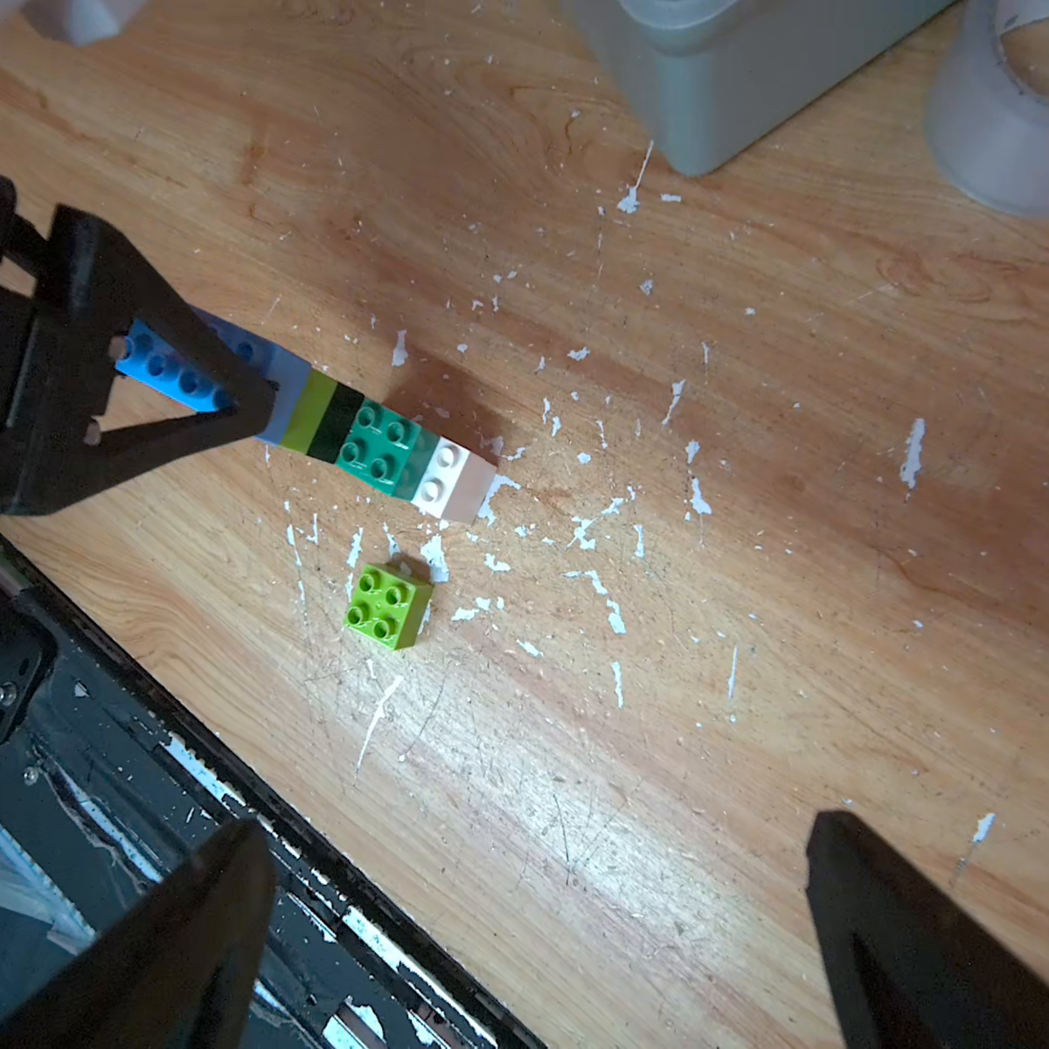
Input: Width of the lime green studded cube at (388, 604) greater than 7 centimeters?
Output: no
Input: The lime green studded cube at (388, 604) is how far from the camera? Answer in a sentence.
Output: From the viewpoint of this photo, the lime green studded cube at (388, 604) is 28.7 centimeters away.
